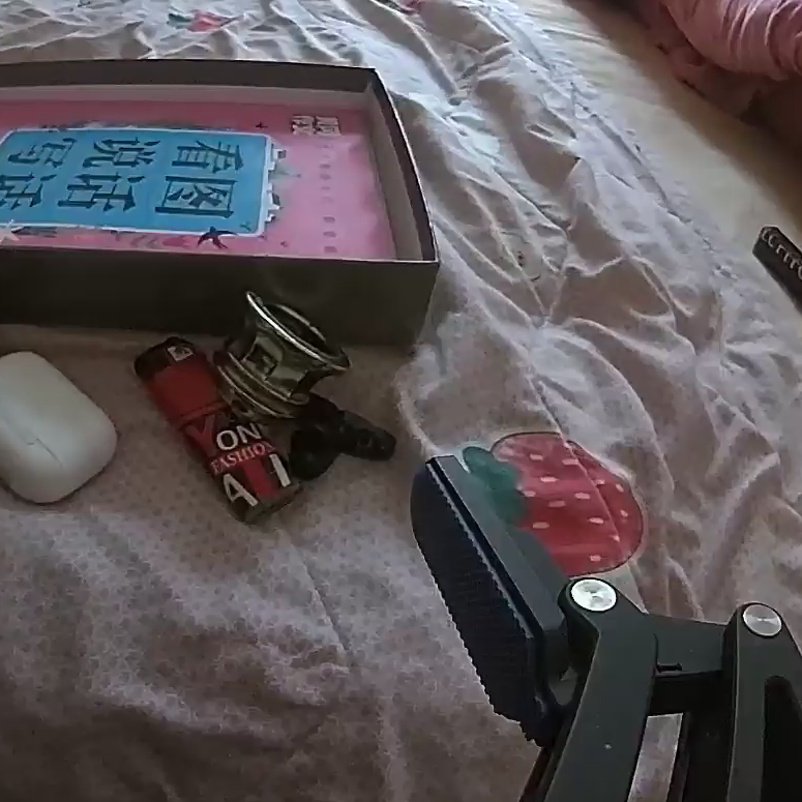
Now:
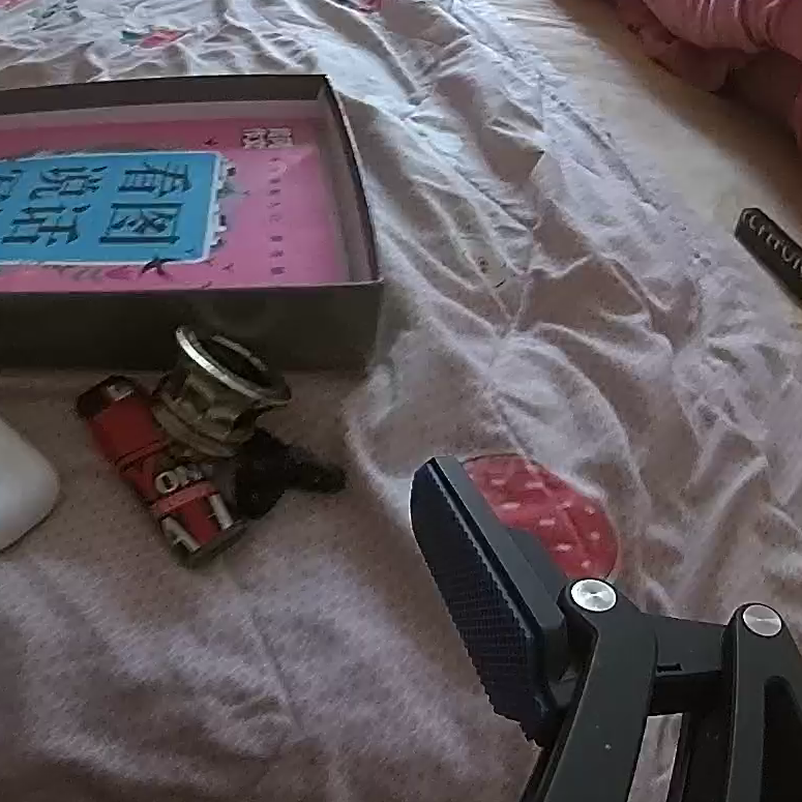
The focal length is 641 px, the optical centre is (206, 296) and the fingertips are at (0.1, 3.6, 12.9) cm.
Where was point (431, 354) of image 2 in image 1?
[477, 335]
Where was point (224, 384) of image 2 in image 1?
[292, 345]
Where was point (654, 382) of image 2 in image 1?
[679, 378]
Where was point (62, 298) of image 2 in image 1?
[120, 261]
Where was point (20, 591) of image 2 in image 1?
[79, 540]
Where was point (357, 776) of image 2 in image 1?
[408, 727]
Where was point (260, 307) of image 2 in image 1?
[315, 282]
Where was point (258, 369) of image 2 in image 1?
[318, 337]
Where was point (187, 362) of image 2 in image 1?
[259, 322]
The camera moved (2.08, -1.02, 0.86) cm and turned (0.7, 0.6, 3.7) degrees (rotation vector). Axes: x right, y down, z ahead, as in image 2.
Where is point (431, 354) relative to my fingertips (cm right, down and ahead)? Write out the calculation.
Same point in image 1: (477, 335)
Lens distortion: too large to triangulate
Depth ≈ 22.0 cm
Right of the camera ≈ 8.1 cm
Down from the camera ≈ 2.1 cm
Offset = (right, down, depth) - fingertips = (8.1, 2.1, 22.0) - (0.1, 3.6, 12.9) = (8.0, -1.5, 9.1) cm
Is that point where the fingertips would close? no
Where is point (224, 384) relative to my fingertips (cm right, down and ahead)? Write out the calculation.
Same point in image 1: (292, 345)
Lens distortion: small
Without the rotation = (292, 345) rotated by (-0.7, -0.6, -3.7) degrees = (288, 347)
Shift in x = 288 - 224 = 64 px
Pixels from centre = 288 - 206 = 82 px
Depth = (focal length · move right - pixels from centre · move ahead) / shift = (641 · 2.08 - 82 · 0.86) / 64 = (1333.28 - 70.52) / 64 = 1262.76 / 64 = 19.7 cm
Right of the camera = (x - centre x) · depth / focal length = (224 - 206) · 19.7 / 641 = 0.6 cm
Down from the camera = (y - centre y) · depth / focal length = (384 - 296) · 19.7 / 641 = 2.7 cm
Offset = (right, down, depth) - fingertips = (0.6, 2.7, 19.7) - (0.1, 3.6, 12.9) = (0.5, -0.9, 6.8) cm
Is that point where the fingertips would close? no
